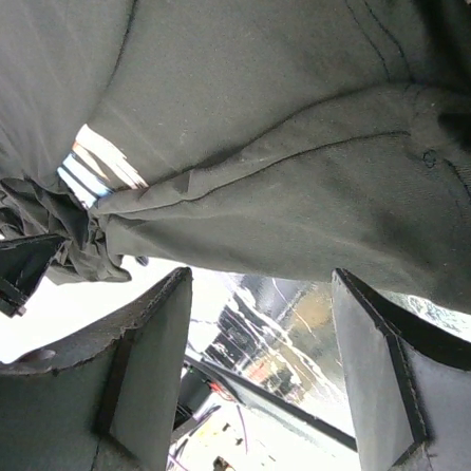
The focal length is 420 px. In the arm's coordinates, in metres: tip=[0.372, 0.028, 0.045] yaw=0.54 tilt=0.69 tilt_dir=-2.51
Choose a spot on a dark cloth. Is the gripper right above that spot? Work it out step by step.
Dark cloth: at (317, 119)
Where the gripper would land: (303, 228)
Offset right in the image ≈ -0.004 m
Offset up in the image ≈ 0.048 m
Image right, in the arm's axes = (cos(yaw), sin(yaw)) = (cos(0.54), sin(0.54)) = (0.858, 0.514)
Image up, in the arm's axes = (-sin(yaw), cos(yaw)) = (-0.514, 0.858)
Move = offset right × image right + offset up × image up = -0.004 × (0.858, 0.514) + 0.048 × (-0.514, 0.858) = (-0.028, 0.039) m
Target = tip + move = (0.372, 0.028) + (-0.028, 0.039) = (0.344, 0.067) m
Length of the move = √((-0.028)² + 0.039²) = 0.048 m
Lined up (within 0.02 m)? 0.048 ≥ 0.02, so no
